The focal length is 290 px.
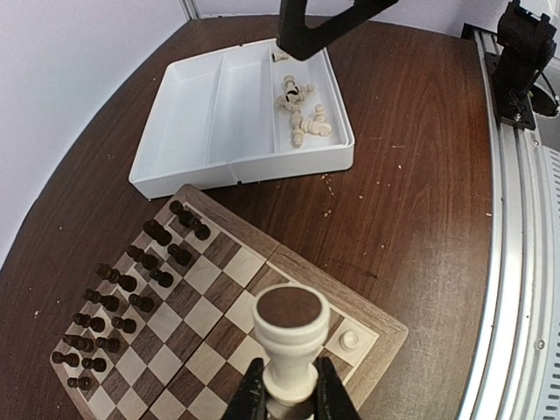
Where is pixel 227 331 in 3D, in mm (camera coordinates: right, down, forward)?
(-53, 99, 245)

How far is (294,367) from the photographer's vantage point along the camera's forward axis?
6.6cm

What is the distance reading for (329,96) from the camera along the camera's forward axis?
38.5cm

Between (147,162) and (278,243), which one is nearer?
(278,243)

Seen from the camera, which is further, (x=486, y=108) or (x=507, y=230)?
(x=486, y=108)

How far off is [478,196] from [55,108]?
0.718 metres

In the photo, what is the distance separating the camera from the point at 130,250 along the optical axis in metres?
0.253

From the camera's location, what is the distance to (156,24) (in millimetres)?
584

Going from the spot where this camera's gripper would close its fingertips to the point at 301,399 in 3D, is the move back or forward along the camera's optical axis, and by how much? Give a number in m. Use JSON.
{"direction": "back", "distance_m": 0.021}

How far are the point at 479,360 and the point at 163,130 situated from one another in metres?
0.501

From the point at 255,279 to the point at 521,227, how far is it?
300mm

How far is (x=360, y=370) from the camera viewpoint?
21.4cm

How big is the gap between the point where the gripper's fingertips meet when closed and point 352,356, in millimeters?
150

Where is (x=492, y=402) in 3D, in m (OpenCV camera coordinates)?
(0.191, 0.172, 0.194)

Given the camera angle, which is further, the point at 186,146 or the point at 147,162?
the point at 186,146

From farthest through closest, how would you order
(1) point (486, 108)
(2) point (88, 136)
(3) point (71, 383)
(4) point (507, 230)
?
(2) point (88, 136)
(1) point (486, 108)
(4) point (507, 230)
(3) point (71, 383)

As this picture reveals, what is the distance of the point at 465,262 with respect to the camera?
26.3 cm

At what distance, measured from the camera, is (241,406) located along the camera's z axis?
6.4 cm

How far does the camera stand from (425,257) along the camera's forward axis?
0.897ft

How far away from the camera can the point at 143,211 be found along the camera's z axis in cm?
35.4

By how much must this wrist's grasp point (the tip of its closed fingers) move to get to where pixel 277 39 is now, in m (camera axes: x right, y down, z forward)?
(-0.006, -0.128, 0.015)

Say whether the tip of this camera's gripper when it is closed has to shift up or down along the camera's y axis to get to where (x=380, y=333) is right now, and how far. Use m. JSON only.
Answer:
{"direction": "down", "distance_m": 0.043}

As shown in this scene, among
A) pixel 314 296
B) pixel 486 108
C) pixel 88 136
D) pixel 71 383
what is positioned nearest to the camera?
pixel 314 296

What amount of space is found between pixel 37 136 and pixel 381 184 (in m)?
0.603

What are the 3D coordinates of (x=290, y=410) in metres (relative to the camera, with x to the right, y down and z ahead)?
(0.001, 0.057, 0.074)

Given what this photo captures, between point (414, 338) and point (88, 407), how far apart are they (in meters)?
0.340

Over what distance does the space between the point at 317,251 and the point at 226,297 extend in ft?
0.330
